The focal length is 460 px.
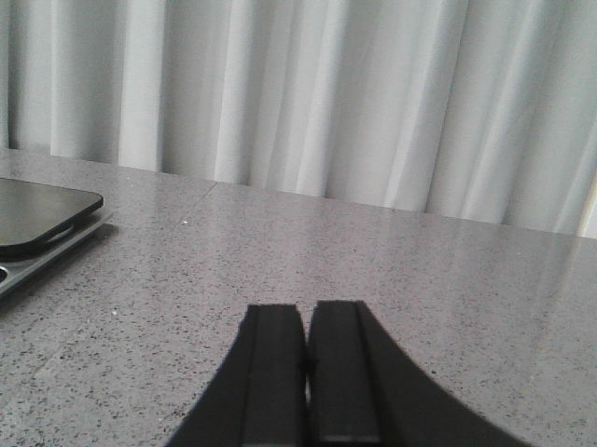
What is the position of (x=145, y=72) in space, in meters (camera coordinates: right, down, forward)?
(-0.220, -0.206, 0.676)

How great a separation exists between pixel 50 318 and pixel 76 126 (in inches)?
18.96

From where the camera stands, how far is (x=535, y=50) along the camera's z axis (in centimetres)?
64.9

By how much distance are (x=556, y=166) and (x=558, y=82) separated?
0.12 meters

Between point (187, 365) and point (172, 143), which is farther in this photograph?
point (172, 143)

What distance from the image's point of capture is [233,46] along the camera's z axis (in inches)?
25.80

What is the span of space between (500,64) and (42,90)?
26.78 inches

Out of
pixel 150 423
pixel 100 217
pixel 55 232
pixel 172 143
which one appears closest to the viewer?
pixel 150 423

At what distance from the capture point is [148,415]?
0.24 meters

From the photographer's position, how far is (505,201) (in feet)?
2.36

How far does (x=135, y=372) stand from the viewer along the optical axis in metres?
0.28

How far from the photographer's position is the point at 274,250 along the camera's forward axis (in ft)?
1.58

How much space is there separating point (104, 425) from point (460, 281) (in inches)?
14.43

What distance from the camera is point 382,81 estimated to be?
2.231ft

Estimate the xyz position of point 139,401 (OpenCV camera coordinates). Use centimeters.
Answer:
(-8.5, 10.3, 25.3)

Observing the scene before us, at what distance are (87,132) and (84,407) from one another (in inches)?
22.54

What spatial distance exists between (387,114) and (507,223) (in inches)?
10.40

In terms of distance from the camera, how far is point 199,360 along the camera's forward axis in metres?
0.29

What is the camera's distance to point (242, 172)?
72.7 cm

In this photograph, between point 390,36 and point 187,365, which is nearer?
point 187,365

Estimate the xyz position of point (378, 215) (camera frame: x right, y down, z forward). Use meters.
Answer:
(0.121, 0.004, 0.672)

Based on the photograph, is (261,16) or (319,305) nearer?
(319,305)

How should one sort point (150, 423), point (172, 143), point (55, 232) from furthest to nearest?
point (172, 143)
point (55, 232)
point (150, 423)
